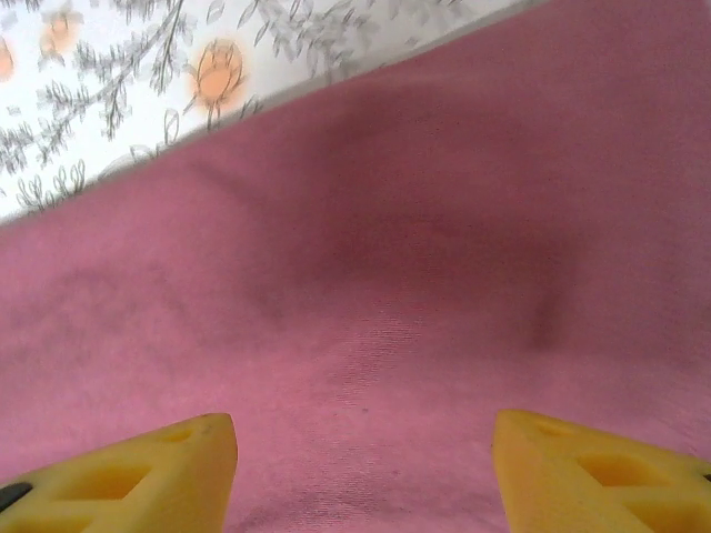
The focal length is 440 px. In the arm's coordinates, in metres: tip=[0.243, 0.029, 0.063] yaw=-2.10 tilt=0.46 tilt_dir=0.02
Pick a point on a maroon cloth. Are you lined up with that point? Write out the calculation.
Maroon cloth: pixel (462, 233)
Spot straight below the gripper: (399, 368)
Gap right in the image ~ 0.020 m
Gap up in the image ~ 0.043 m
Image right, in the arm's axes = (cos(yaw), sin(yaw)) = (cos(-2.10), sin(-2.10)) = (-0.505, -0.863)
Image up, in the arm's axes = (-sin(yaw), cos(yaw)) = (0.863, -0.505)
Move = gap right * image right + gap up * image up = 0.020 * (-0.505, -0.863) + 0.043 * (0.863, -0.505) = (0.027, -0.039) m
Goal = tip + move = (0.243, 0.029) + (0.027, -0.039) = (0.270, -0.010) m
Length of the move = sqrt(0.027**2 + (-0.039)**2) = 0.047 m
Lined up (within 0.02 m)? 0.047 >= 0.02, so no
